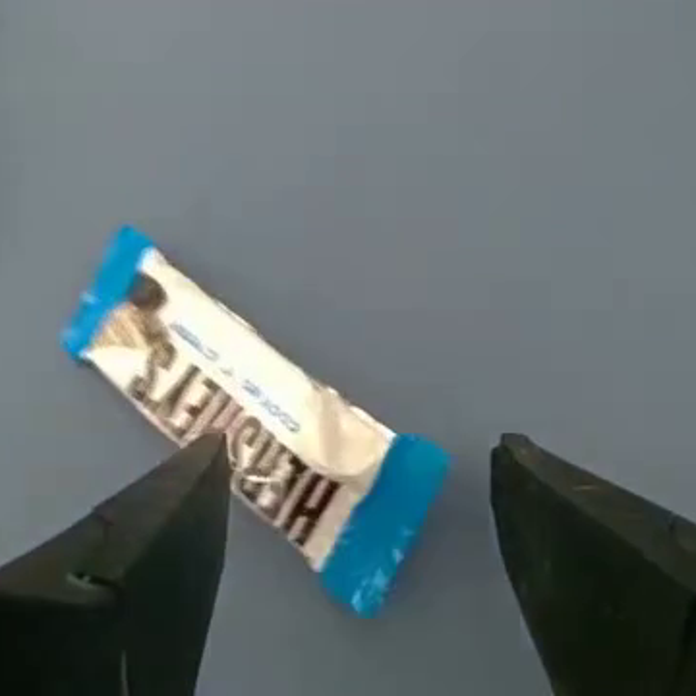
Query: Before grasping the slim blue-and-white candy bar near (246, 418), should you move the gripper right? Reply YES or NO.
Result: NO
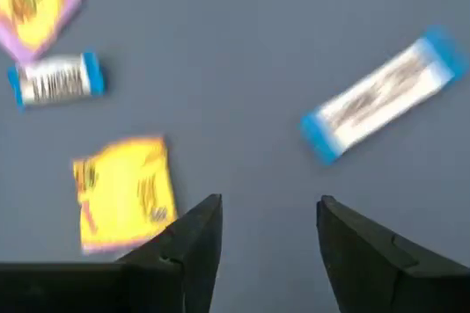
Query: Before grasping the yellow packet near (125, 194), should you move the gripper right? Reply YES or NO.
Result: NO
